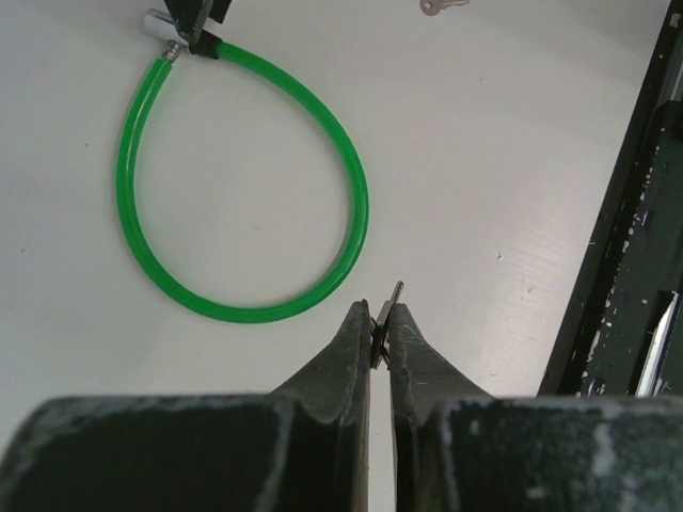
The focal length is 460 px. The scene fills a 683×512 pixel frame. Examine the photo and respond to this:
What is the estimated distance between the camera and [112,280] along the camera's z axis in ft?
1.194

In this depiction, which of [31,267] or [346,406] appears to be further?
[31,267]

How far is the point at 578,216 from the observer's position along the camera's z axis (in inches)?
14.74

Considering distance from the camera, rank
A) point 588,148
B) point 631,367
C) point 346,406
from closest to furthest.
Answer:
1. point 346,406
2. point 631,367
3. point 588,148

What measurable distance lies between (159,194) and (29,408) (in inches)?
7.07

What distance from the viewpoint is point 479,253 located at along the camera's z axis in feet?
1.212

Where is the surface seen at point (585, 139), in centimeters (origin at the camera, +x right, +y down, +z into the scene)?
(21.4, -10.3, 38.3)

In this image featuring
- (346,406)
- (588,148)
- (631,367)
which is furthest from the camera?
(588,148)

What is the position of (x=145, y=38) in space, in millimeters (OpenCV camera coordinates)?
(-158, -176, 387)

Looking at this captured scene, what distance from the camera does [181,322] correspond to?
360 millimetres

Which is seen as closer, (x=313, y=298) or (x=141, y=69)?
(x=313, y=298)

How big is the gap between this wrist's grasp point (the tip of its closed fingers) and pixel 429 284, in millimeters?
225

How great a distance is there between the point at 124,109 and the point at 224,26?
0.106m

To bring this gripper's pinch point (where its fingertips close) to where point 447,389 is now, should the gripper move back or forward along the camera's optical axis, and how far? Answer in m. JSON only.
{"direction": "back", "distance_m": 0.070}

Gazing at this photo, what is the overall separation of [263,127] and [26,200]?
0.186m

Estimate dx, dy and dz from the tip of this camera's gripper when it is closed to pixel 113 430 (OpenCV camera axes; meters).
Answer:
(-0.030, -0.006, -0.114)

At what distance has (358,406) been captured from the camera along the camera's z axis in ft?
0.239

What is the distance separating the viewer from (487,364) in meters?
0.358

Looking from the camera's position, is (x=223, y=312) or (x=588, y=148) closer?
(x=223, y=312)

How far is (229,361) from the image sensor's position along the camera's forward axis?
357 mm

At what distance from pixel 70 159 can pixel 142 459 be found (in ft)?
1.321

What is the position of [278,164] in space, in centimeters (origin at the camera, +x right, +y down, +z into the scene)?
(-5.0, -7.3, 37.6)

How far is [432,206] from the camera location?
374 mm

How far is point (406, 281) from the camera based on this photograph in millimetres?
366

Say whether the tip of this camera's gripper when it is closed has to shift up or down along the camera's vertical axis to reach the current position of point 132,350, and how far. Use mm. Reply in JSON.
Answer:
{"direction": "down", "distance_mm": 52}

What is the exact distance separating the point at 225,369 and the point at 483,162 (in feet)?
0.873

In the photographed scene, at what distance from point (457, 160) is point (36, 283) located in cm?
33.9
